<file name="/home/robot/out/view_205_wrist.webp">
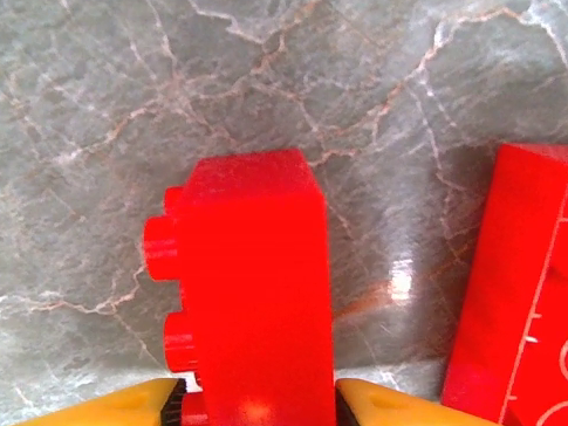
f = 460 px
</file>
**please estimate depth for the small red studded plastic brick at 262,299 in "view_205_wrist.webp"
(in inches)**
2.4

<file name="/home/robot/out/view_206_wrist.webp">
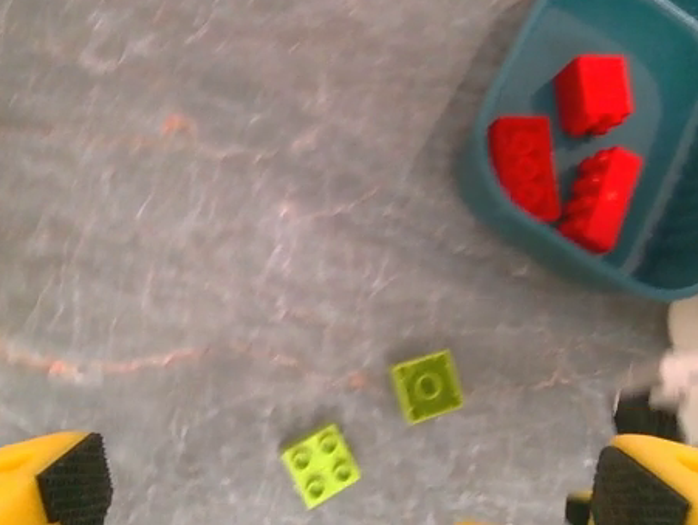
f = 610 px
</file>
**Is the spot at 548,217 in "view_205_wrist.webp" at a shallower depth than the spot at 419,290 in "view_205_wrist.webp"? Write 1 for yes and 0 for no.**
1

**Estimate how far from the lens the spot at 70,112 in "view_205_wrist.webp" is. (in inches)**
3.2

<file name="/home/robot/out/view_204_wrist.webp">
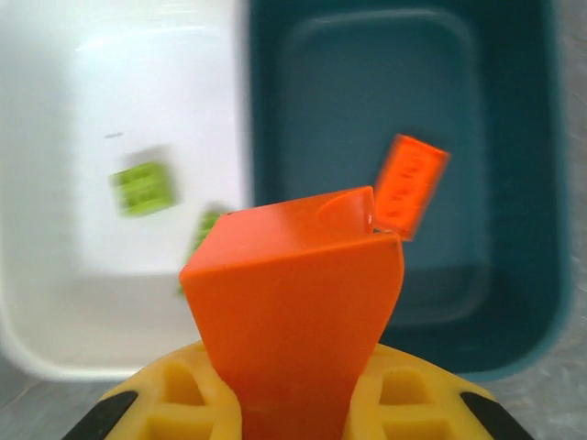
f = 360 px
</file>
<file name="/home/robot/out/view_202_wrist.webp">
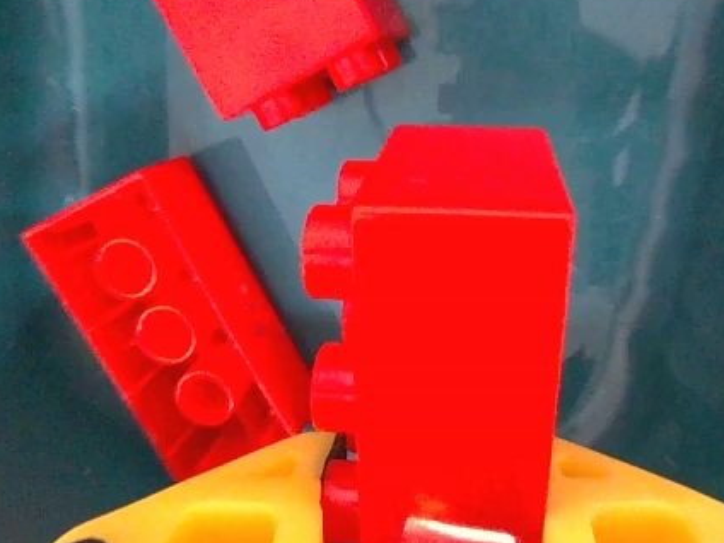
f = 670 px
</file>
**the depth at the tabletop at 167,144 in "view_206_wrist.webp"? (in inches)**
13.7

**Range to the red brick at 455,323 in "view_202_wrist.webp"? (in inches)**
2.2

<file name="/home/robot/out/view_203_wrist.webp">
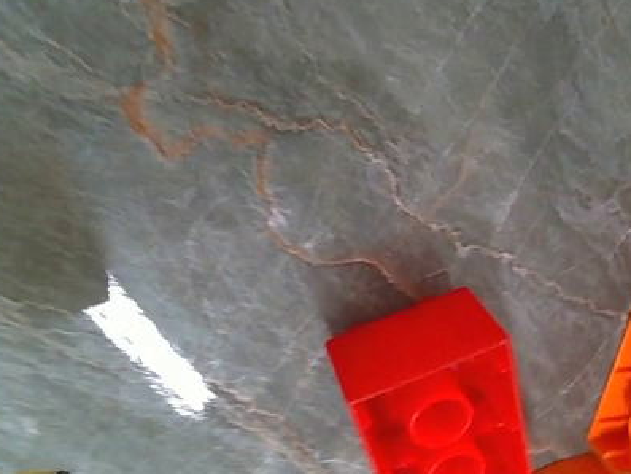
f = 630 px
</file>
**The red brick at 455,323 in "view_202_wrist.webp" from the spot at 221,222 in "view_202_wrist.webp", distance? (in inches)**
4.0

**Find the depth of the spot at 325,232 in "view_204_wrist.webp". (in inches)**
2.7

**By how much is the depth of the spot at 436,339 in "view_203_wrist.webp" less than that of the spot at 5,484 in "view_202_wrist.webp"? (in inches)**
1.3

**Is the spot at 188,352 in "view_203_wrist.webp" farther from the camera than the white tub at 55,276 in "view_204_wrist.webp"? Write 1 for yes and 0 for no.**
0

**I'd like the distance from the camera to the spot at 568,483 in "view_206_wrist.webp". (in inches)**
14.4

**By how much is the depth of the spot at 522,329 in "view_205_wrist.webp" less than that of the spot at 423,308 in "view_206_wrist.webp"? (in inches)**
11.3

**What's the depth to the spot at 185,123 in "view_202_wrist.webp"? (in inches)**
6.0

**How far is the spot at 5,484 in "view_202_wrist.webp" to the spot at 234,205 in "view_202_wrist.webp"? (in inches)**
2.9

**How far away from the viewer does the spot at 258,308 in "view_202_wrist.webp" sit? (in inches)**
5.9

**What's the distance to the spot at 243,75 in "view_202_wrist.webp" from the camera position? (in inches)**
4.4

